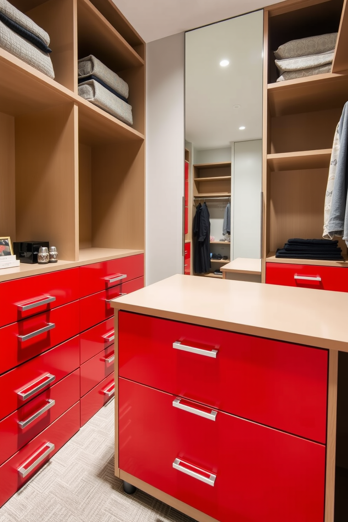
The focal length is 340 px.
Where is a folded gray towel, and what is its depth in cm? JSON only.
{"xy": [106, 100], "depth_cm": 185.1}
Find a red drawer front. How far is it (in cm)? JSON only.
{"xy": [231, 373], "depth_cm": 105.8}
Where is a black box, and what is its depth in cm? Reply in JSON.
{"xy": [28, 250], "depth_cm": 161.7}
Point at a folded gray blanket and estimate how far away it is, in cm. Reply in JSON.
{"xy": [307, 46], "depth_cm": 177.2}
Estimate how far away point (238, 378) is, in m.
1.051
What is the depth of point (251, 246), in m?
2.040
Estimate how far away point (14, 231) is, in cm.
186.1
